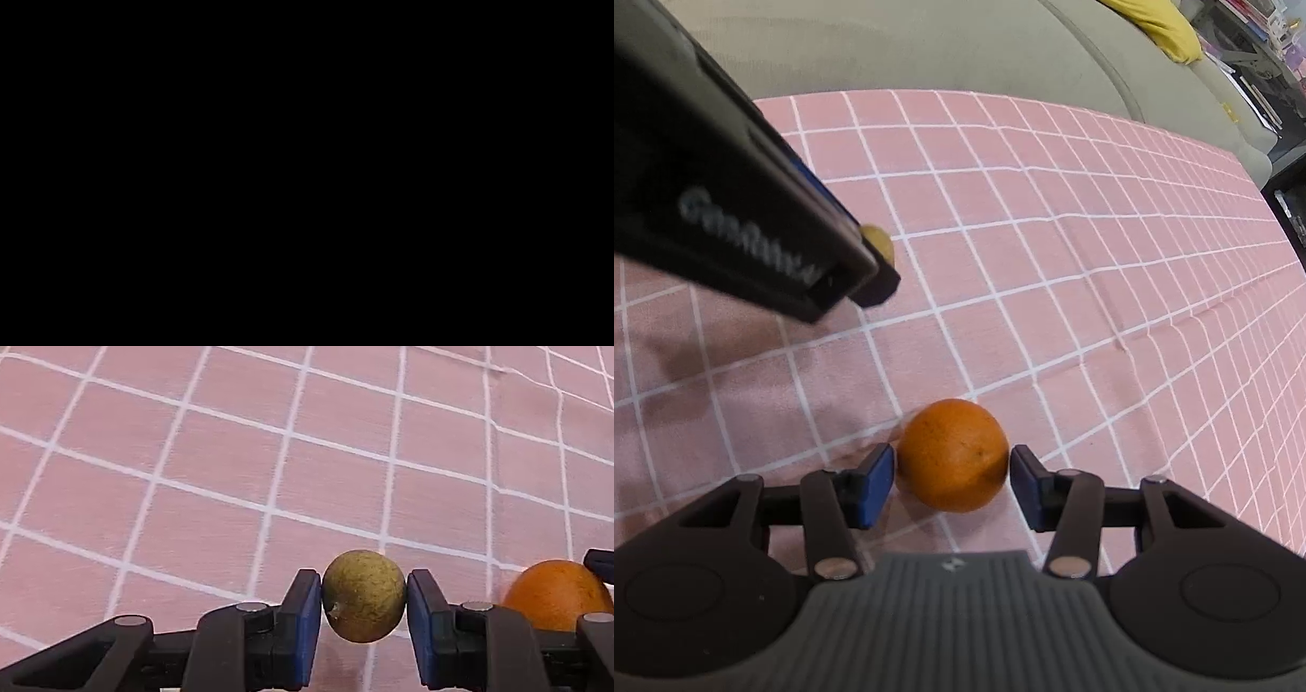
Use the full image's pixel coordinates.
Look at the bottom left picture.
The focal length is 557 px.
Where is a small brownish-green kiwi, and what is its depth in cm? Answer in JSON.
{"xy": [365, 595], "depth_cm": 14.1}
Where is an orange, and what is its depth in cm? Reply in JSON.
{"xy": [554, 595], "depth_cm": 19.3}
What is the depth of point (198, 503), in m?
0.208
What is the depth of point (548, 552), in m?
0.247
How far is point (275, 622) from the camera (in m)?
0.110
